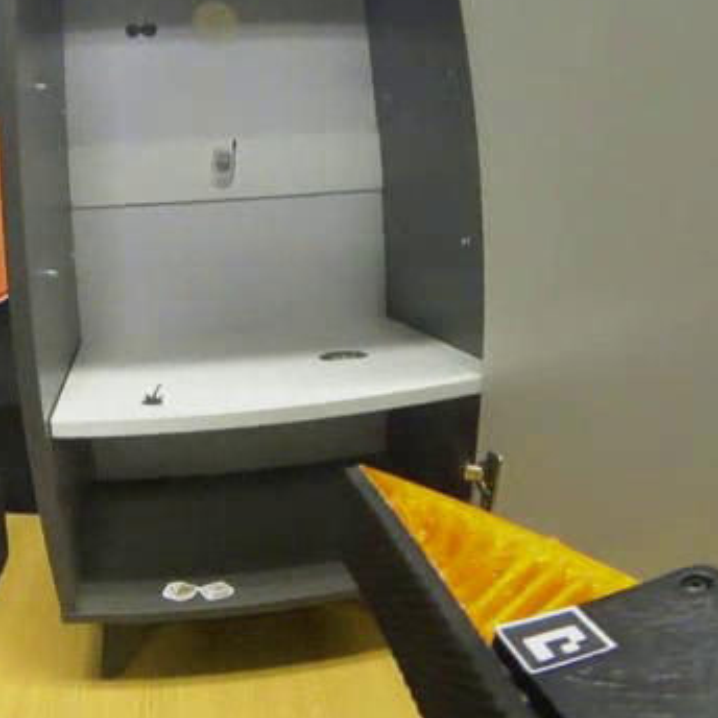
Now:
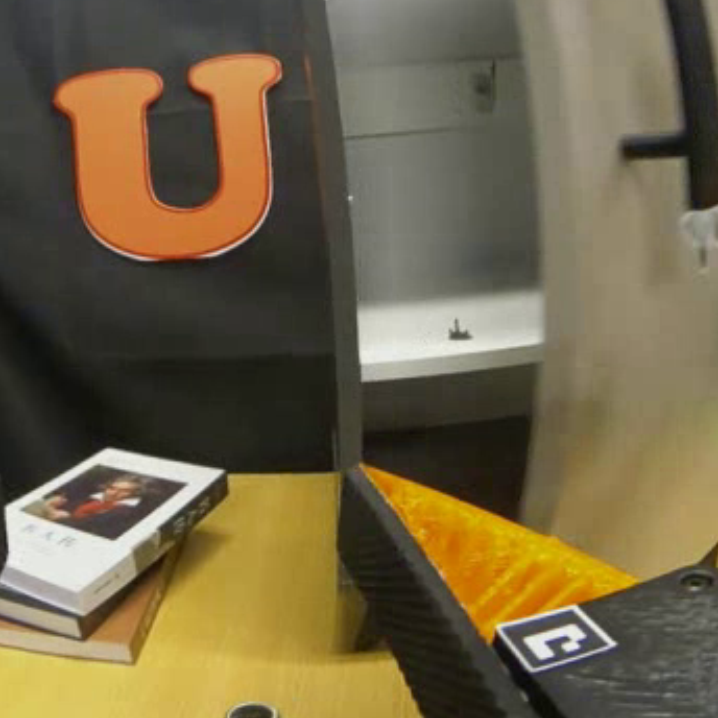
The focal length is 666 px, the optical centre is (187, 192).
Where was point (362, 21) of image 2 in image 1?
[103, 96]
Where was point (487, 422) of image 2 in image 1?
[223, 473]
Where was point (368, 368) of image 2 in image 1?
[58, 426]
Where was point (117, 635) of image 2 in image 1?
out of view
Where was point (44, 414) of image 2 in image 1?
out of view
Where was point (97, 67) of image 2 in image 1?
out of view
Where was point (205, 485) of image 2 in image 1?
out of view
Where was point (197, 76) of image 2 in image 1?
out of view
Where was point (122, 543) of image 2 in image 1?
out of view
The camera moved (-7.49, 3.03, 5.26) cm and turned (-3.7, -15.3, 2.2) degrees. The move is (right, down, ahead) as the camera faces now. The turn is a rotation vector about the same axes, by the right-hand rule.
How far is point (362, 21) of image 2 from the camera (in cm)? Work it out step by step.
Same point in image 1: (103, 96)
Lens distortion: too large to triangulate
Depth ≈ 58.9 cm
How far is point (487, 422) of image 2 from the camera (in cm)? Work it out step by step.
Same point in image 1: (223, 473)
Lens distortion: too large to triangulate
Depth ≈ 57.7 cm
